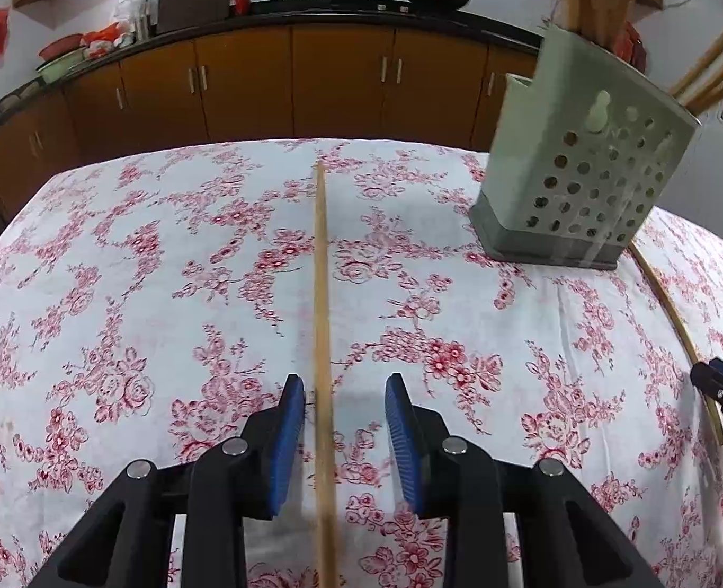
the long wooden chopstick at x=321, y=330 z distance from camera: 14.9 centimeters
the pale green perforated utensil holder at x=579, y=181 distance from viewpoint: 14.8 centimeters
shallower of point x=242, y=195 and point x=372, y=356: point x=372, y=356
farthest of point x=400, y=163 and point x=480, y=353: point x=400, y=163
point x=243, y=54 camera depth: 93.7 centimeters
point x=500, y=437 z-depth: 12.0 centimeters
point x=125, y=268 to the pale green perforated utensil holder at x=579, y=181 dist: 27.6 centimeters
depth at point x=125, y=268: 16.5 centimeters
